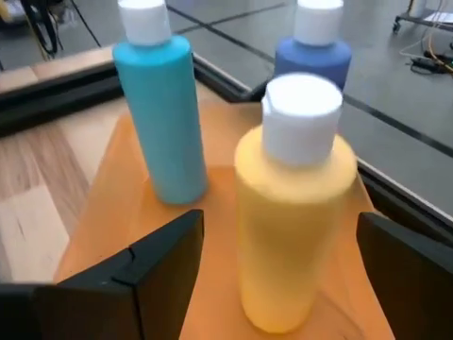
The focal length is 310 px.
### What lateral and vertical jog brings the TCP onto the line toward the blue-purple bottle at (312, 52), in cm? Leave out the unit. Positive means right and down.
+2.6, -5.8

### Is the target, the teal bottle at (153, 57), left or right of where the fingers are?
left

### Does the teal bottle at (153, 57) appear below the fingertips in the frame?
no

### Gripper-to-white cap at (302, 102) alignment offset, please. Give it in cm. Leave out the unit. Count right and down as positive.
+0.6, -4.1

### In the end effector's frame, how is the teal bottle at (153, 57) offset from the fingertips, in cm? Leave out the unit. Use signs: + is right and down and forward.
-7.2, -5.6, +10.6

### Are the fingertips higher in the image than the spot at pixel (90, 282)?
yes

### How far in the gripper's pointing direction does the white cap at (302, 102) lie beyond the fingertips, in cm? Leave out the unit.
0.9

